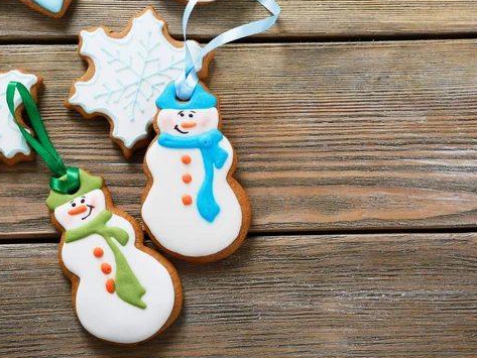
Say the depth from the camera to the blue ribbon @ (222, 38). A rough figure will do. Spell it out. forty-five centimetres
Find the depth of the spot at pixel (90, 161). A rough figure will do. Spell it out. forty-five centimetres
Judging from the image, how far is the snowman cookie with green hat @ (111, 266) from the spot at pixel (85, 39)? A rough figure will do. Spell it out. twelve centimetres
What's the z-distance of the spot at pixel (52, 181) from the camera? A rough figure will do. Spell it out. forty-four centimetres
